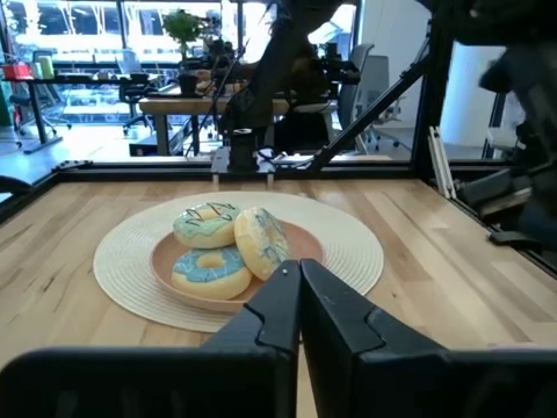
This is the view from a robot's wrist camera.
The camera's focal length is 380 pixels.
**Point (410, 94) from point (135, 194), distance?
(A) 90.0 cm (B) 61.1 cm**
(B) 61.1 cm

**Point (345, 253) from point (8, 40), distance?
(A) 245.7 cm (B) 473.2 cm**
(B) 473.2 cm

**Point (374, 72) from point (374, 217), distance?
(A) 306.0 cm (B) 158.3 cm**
(A) 306.0 cm

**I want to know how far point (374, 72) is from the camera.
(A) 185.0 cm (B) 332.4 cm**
(B) 332.4 cm

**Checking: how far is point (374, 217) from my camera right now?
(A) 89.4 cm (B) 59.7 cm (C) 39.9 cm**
(B) 59.7 cm

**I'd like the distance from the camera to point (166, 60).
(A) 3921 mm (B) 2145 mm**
(A) 3921 mm

